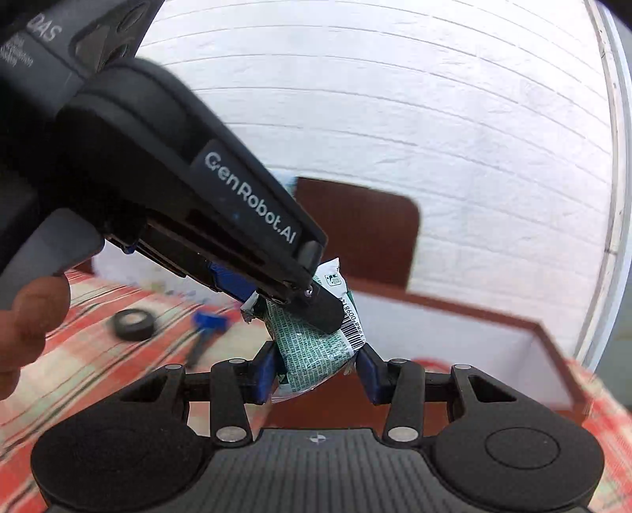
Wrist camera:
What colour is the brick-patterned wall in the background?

White

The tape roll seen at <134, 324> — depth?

33.6 cm.

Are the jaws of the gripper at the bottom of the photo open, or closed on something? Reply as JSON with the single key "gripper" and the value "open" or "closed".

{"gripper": "closed"}

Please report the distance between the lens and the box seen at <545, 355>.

24.4 cm.

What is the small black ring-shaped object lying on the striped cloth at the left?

It looks like a roll of black tape.

